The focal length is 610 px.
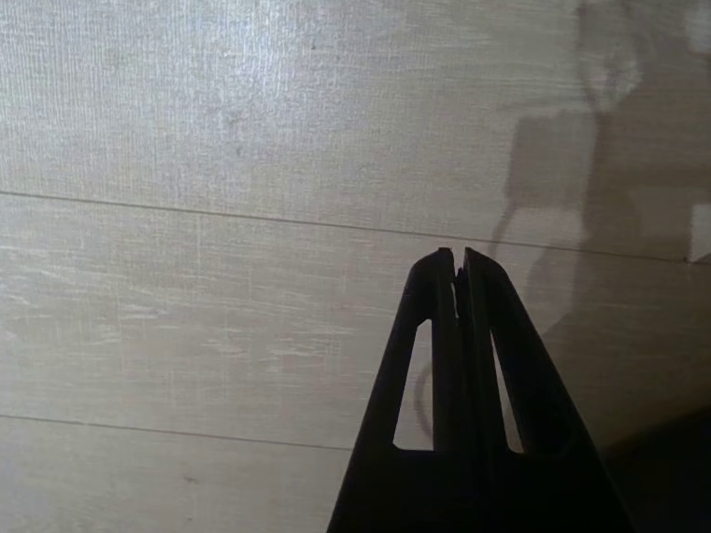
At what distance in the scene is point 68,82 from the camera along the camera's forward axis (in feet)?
1.408

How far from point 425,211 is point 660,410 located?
10.10 inches

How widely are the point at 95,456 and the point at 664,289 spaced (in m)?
0.494

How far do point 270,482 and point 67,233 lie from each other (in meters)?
0.263

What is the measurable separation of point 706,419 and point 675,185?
203 millimetres

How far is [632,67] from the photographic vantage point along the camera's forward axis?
39.0 centimetres

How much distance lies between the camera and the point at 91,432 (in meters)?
0.532

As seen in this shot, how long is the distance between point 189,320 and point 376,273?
15.2cm

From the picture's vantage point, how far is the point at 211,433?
20.48 inches

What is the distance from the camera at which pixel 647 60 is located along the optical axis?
15.25 inches

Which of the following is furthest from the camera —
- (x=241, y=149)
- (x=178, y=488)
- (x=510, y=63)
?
(x=178, y=488)

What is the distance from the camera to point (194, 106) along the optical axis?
1.399 feet

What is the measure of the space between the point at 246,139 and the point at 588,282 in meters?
0.268

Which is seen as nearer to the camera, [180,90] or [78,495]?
[180,90]

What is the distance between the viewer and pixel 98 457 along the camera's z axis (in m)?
0.542

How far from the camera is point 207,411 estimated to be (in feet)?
1.679

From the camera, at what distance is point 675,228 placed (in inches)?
16.64

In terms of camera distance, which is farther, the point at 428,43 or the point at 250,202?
the point at 250,202

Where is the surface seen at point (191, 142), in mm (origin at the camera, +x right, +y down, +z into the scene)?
(-112, -86, 435)

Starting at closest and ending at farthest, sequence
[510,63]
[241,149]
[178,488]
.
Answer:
[510,63], [241,149], [178,488]

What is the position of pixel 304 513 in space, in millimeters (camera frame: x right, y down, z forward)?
(-45, 223, 543)

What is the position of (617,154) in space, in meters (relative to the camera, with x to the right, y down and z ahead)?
(0.181, -0.078, 0.410)

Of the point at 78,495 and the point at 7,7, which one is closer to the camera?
the point at 7,7
